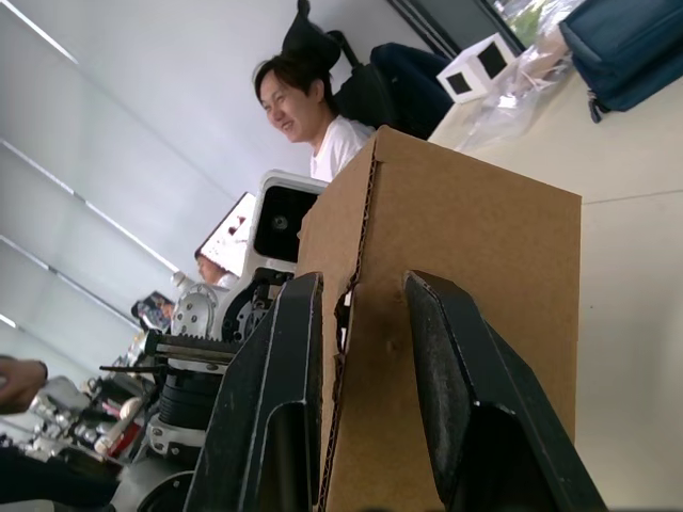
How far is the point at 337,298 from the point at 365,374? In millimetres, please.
My estimate is 22 mm.
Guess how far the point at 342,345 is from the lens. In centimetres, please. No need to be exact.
I'd estimate 10 cm.
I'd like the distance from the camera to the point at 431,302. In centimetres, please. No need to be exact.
Approximately 8 cm.
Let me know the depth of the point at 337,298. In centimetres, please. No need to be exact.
Roughly 11 cm.
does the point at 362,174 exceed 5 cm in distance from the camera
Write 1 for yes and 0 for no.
1
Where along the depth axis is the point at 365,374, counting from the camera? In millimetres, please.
Somewhere near 97 mm.
